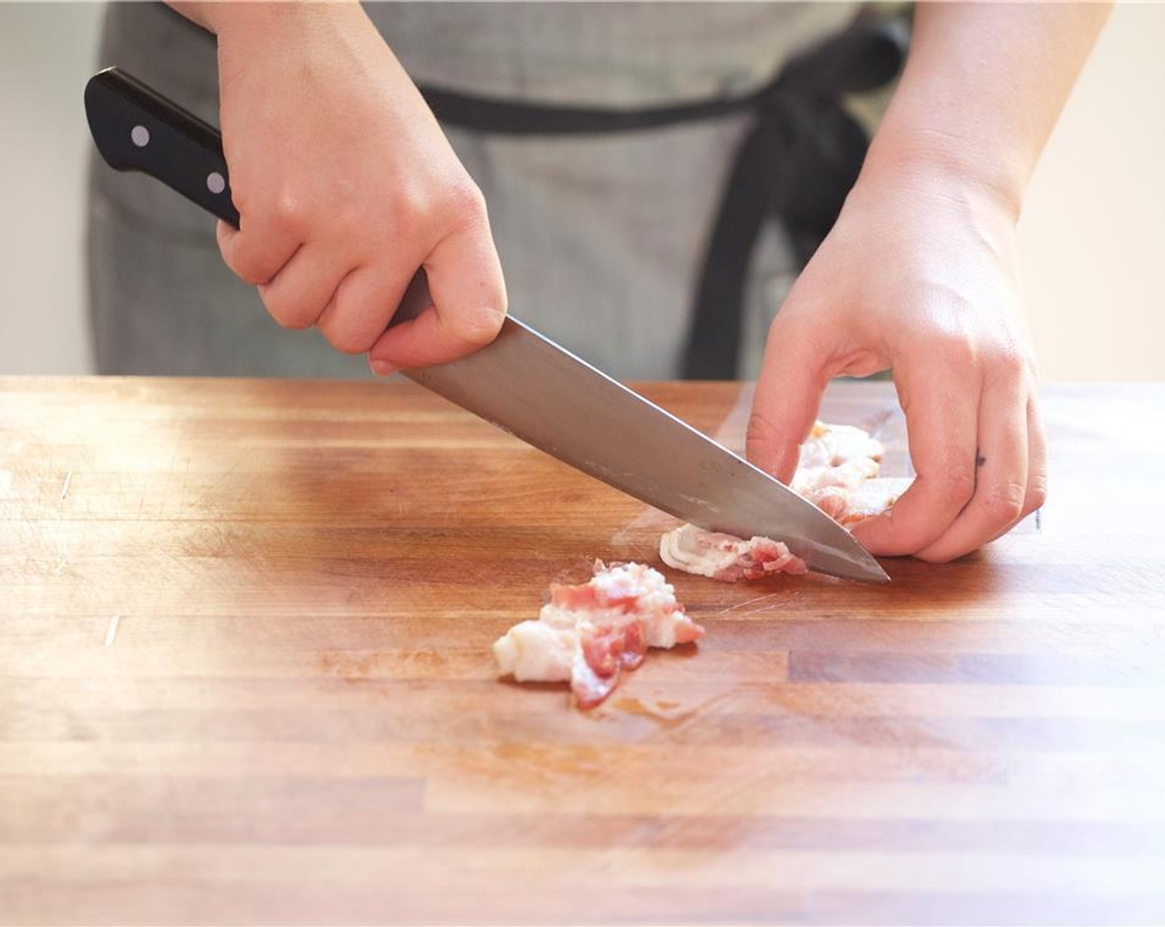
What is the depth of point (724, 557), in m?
0.83
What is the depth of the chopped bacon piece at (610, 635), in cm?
78.4
